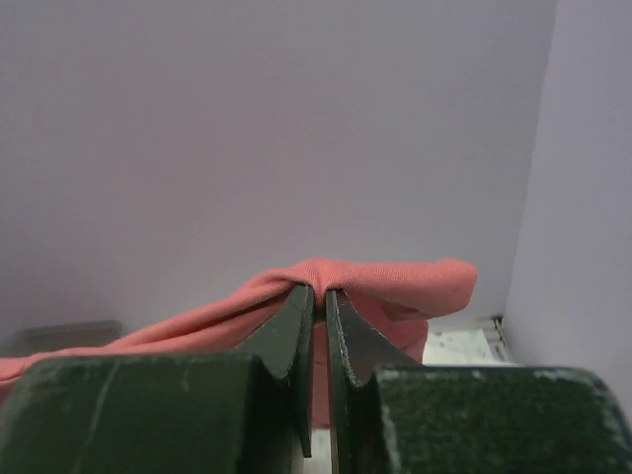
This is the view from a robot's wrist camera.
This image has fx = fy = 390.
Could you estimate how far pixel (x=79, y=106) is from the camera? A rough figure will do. around 60 cm
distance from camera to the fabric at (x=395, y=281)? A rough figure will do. around 15 cm
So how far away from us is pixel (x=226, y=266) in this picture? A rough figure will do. around 79 cm
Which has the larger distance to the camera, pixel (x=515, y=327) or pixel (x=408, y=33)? pixel (x=515, y=327)
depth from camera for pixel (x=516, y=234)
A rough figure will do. around 73 cm
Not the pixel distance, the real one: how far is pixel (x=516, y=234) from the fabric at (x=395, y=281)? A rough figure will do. around 67 cm
